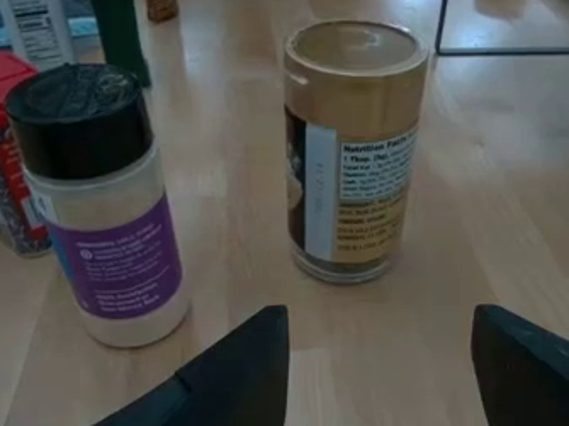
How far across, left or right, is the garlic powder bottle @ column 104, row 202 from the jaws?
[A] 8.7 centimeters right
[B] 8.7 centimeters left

B

